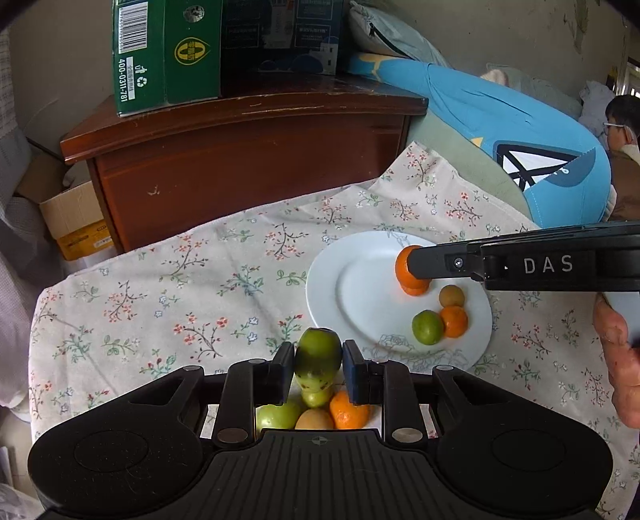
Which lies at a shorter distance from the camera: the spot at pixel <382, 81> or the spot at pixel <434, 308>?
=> spot at pixel <434, 308>
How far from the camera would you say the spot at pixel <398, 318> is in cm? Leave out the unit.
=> 29.1
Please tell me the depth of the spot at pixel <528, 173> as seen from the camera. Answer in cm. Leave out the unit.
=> 28.3
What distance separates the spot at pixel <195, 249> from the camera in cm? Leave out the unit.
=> 33.2
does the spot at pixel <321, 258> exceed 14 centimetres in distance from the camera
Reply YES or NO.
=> YES
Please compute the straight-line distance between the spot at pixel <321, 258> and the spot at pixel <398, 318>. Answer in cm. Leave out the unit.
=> 10.5
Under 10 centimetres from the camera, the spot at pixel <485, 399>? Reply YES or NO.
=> YES
